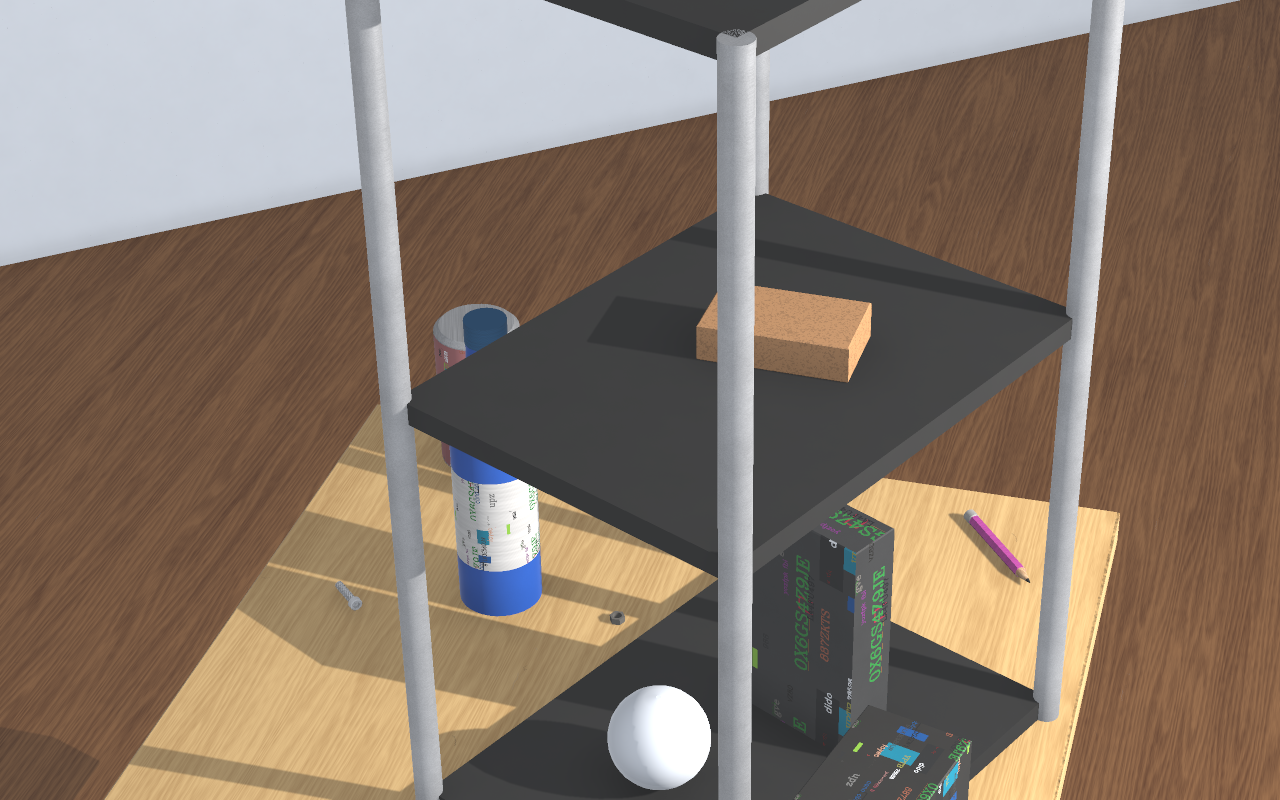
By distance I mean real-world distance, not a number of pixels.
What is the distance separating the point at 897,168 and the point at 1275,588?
123.4cm

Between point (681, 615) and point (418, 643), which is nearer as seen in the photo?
point (418, 643)

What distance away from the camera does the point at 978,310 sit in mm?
1532

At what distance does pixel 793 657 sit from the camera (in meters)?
1.636

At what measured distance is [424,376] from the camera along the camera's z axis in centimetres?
367.0

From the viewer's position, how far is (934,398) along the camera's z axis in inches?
57.08

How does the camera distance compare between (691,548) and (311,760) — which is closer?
(691,548)

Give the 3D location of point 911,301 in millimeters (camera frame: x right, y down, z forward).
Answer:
(167, -61, 1543)

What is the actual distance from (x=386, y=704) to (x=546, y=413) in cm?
36.2

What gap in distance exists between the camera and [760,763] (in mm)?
1639

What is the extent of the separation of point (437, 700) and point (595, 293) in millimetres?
337

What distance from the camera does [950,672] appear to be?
171.4 cm

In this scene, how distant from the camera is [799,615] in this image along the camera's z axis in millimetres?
1613

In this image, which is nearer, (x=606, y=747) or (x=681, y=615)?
(x=606, y=747)

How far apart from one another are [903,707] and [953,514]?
0.251 m

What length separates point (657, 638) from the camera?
1.752 meters

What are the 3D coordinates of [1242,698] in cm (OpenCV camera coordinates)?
(72.6, 36.0, 302.1)
